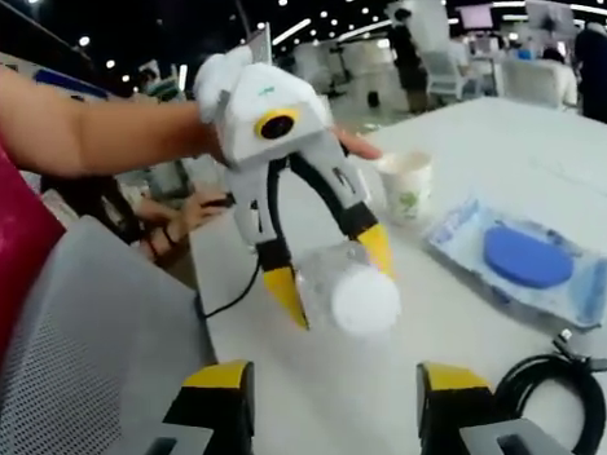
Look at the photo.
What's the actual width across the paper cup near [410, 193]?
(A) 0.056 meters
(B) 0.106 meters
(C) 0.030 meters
A
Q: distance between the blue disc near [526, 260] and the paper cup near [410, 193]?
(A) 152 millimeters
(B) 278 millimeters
A
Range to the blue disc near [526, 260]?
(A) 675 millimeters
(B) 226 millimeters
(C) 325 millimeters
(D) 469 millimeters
B
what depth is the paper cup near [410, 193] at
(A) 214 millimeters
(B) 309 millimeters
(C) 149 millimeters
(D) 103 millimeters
B
